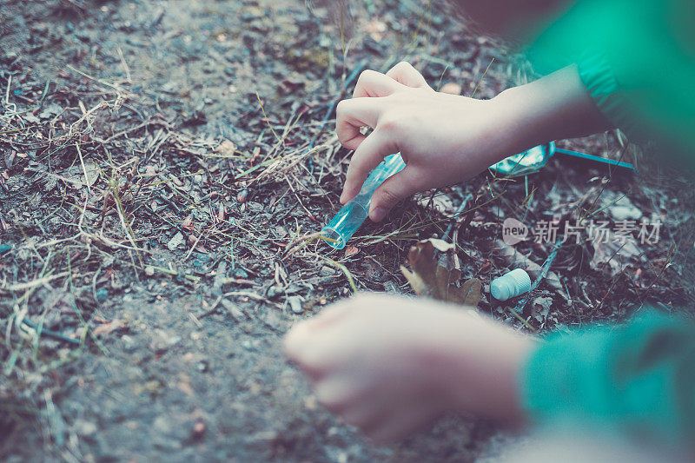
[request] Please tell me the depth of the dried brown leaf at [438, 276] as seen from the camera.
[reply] 35.1 centimeters.
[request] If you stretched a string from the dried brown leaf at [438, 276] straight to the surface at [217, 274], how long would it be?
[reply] 13.3 centimeters.
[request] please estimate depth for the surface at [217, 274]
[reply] 36.0 centimeters.
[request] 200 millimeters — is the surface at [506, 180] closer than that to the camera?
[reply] No.
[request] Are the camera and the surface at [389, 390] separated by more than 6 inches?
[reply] Yes.
